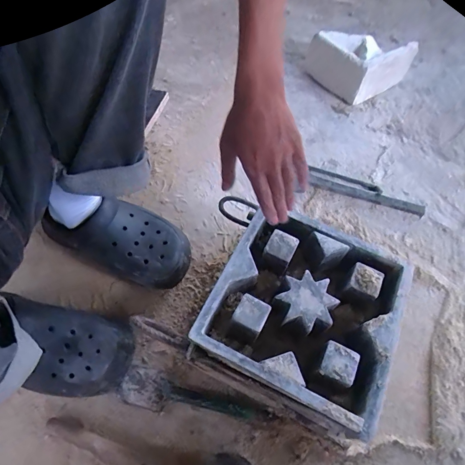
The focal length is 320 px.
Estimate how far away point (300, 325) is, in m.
0.393
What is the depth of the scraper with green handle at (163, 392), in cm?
46.6
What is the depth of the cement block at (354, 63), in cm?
79.9
